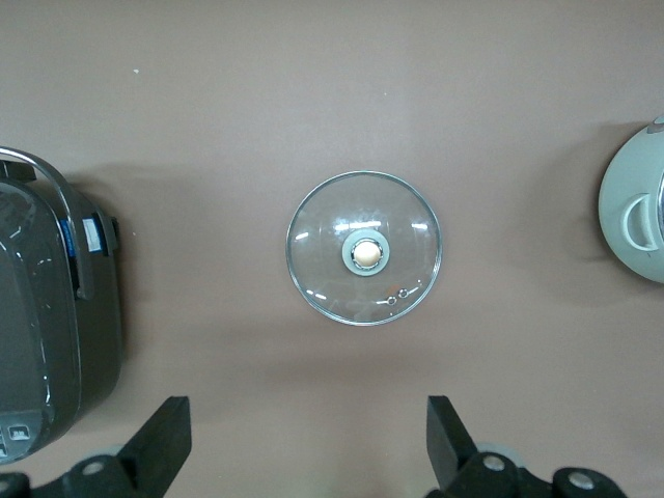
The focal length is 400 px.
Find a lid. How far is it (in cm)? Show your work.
Pixel: (365, 239)
Edge pixels: (286, 248), (441, 248)
Size in the image = 441 - 286 = 155 px
Actual size: about 23.9 cm
Depth = focal length * actual size / size in the image = 400 * 23.9 / 155 = 61.7 cm
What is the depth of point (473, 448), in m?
0.115
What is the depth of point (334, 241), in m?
0.623
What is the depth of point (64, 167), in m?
0.615
